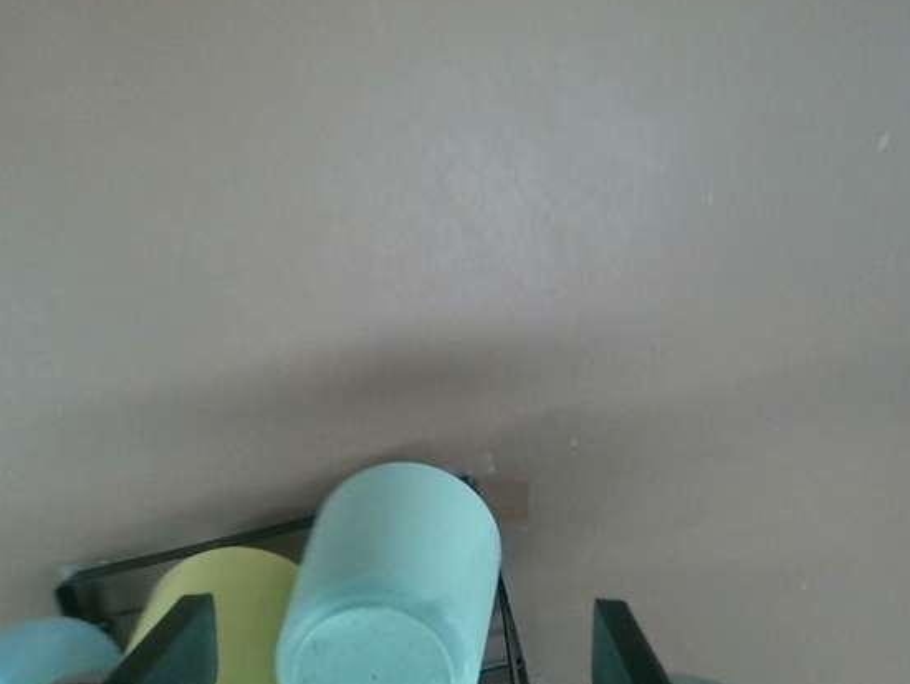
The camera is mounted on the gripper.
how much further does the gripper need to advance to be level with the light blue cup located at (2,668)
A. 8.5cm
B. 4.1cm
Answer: B
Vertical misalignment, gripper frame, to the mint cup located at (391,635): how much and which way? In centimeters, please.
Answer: 1.4cm down
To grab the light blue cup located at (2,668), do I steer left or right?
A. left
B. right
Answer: A
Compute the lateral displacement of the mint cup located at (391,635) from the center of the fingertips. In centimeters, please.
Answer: 0.6cm left
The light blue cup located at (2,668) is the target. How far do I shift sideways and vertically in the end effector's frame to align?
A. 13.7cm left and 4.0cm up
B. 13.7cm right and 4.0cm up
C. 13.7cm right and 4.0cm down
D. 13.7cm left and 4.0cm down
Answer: D
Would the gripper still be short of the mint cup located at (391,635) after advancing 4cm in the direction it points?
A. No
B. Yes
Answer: A
